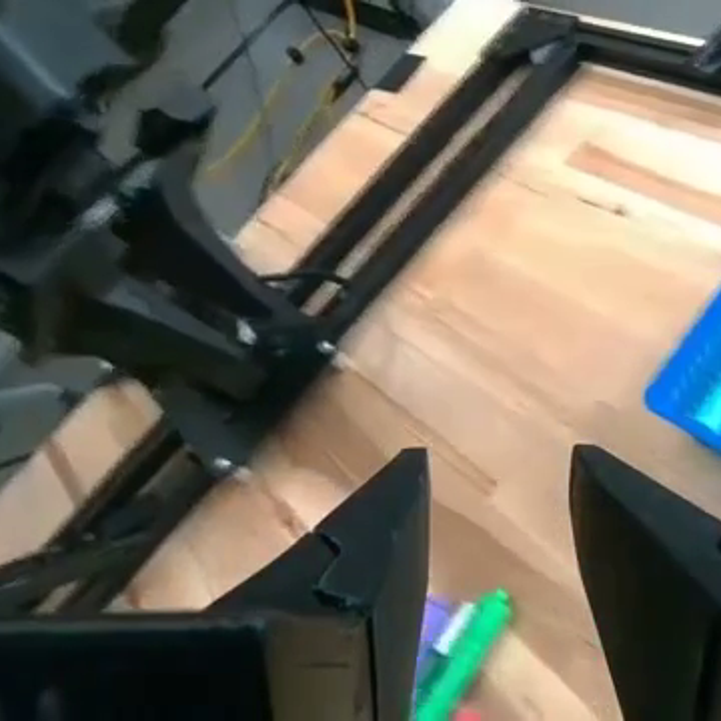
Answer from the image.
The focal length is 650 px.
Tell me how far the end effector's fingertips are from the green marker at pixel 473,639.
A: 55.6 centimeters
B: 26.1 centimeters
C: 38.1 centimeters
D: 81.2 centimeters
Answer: B
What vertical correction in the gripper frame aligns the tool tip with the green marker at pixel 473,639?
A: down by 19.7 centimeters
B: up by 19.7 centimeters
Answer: A
